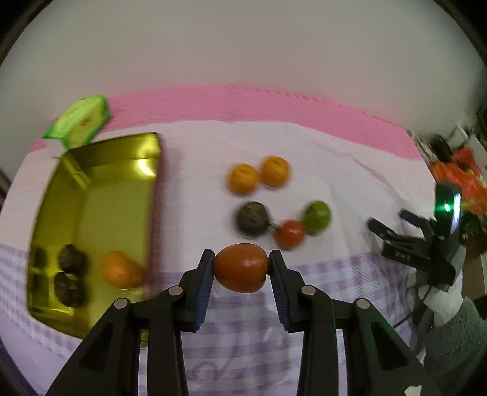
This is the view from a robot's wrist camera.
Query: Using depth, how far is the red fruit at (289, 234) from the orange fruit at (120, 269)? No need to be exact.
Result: 0.17 meters
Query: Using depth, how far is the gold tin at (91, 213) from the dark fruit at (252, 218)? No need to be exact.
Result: 0.21 meters
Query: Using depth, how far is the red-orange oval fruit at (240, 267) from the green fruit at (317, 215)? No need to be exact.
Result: 0.13 meters
